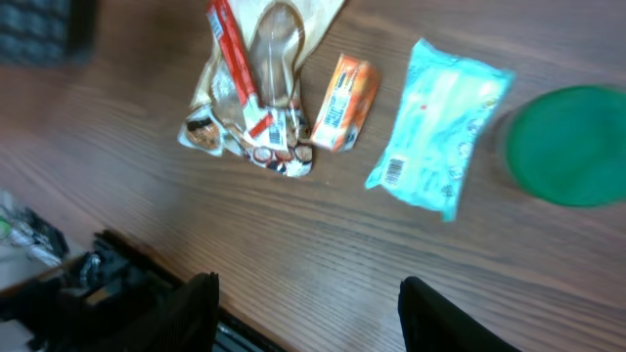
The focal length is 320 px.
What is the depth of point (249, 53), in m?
0.312
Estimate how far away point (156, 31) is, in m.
0.396
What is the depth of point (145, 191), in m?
0.441
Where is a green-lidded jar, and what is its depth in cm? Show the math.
Location: (569, 147)
Edge pixels: (564, 88), (564, 205)
Apparent size = 205 - 88 = 117 px
Real size ~ 6.3 cm
Distance = focal length * real size / apparent size = 320 * 6.3 / 117 = 17.2 cm
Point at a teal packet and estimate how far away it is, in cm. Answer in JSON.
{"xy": [441, 127], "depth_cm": 24.7}
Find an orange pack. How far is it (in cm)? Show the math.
Location: (344, 103)
Edge pixels: (330, 149), (363, 60)
Apparent size = sqrt((363 - 330)**2 + (149 - 60)**2) = 95 px
Real size ~ 7.3 cm
Distance = focal length * real size / apparent size = 320 * 7.3 / 95 = 24.6 cm
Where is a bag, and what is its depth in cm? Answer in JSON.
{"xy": [260, 79], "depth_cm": 31.1}
